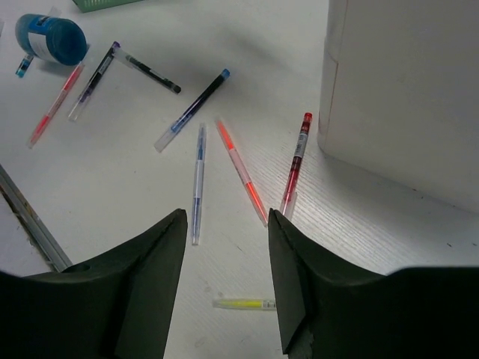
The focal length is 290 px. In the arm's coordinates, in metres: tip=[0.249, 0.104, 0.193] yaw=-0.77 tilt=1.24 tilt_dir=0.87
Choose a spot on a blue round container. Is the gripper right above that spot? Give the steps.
Blue round container: at (52, 39)
Spot straight below the gripper: (266, 255)
Offset right in the image ≈ -0.293 m
Offset up in the image ≈ 0.302 m
Image right, in the arm's axes = (cos(yaw), sin(yaw)) = (cos(-0.77), sin(-0.77)) = (0.718, -0.696)
Image up, in the arm's axes = (-sin(yaw), cos(yaw)) = (0.696, 0.718)
Move = offset right · image right + offset up · image up = -0.293 · (0.718, -0.696) + 0.302 · (0.696, 0.718) = (0.000, 0.421) m
New position = tip + move = (0.249, 0.104) + (0.000, 0.421) = (0.249, 0.525) m
Distance to move = √(0.000² + 0.421²) = 0.421 m
Lined up (within 0.02 m)? 0.421 ≥ 0.02, so no
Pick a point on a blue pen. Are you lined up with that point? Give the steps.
Blue pen: at (174, 130)
Spot straight below the gripper: (266, 255)
Offset right in the image ≈ -0.117 m
Offset up in the image ≈ 0.164 m
Image right, in the arm's axes = (cos(yaw), sin(yaw)) = (cos(-0.77), sin(-0.77)) = (0.718, -0.696)
Image up, in the arm's axes = (-sin(yaw), cos(yaw)) = (0.696, 0.718)
Move = offset right · image right + offset up · image up = -0.117 · (0.718, -0.696) + 0.164 · (0.696, 0.718) = (0.030, 0.199) m
New position = tip + move = (0.249, 0.104) + (0.030, 0.199) = (0.279, 0.303) m
Distance to move = √(0.030² + 0.199²) = 0.201 m
Lined up (within 0.02 m)? 0.201 ≥ 0.02, so no
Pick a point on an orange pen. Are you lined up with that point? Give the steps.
Orange pen: at (238, 164)
Spot straight below the gripper: (266, 255)
Offset right in the image ≈ -0.029 m
Offset up in the image ≈ 0.107 m
Image right, in the arm's axes = (cos(yaw), sin(yaw)) = (cos(-0.77), sin(-0.77)) = (0.718, -0.696)
Image up, in the arm's axes = (-sin(yaw), cos(yaw)) = (0.696, 0.718)
Move = offset right · image right + offset up · image up = -0.029 · (0.718, -0.696) + 0.107 · (0.696, 0.718) = (0.054, 0.097) m
New position = tip + move = (0.249, 0.104) + (0.054, 0.097) = (0.303, 0.201) m
Distance to move = √(0.054² + 0.097²) = 0.111 m
Lined up (within 0.02 m)? 0.111 ≥ 0.02, so no
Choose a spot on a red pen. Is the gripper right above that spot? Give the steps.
Red pen: at (46, 120)
Spot straight below the gripper: (266, 255)
Offset right in the image ≈ -0.329 m
Offset up in the image ≈ 0.206 m
Image right, in the arm's axes = (cos(yaw), sin(yaw)) = (cos(-0.77), sin(-0.77)) = (0.718, -0.696)
Image up, in the arm's axes = (-sin(yaw), cos(yaw)) = (0.696, 0.718)
Move = offset right · image right + offset up · image up = -0.329 · (0.718, -0.696) + 0.206 · (0.696, 0.718) = (-0.093, 0.377) m
New position = tip + move = (0.249, 0.104) + (-0.093, 0.377) = (0.156, 0.481) m
Distance to move = √((-0.093)² + 0.377²) = 0.388 m
Lined up (within 0.02 m)? 0.388 ≥ 0.02, so no
